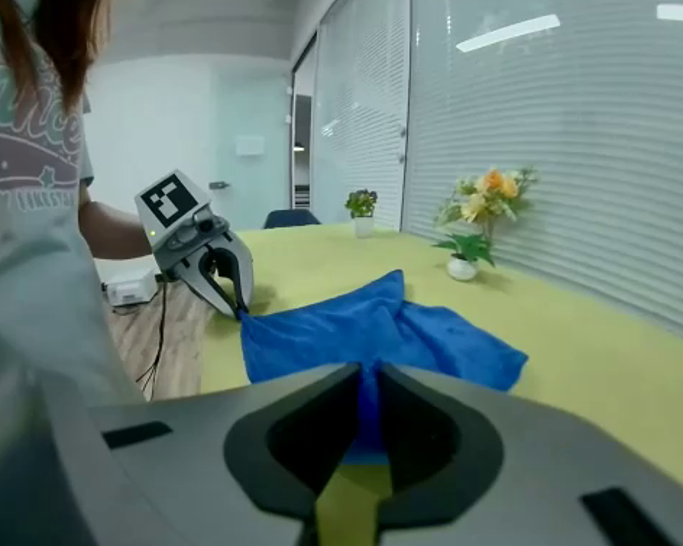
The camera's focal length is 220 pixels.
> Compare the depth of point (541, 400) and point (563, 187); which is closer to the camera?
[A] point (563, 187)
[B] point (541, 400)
B
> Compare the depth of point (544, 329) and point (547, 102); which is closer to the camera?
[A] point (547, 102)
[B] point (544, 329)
B
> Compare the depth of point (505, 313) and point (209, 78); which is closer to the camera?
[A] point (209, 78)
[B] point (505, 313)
B
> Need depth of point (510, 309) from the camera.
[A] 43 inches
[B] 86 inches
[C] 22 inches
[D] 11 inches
D
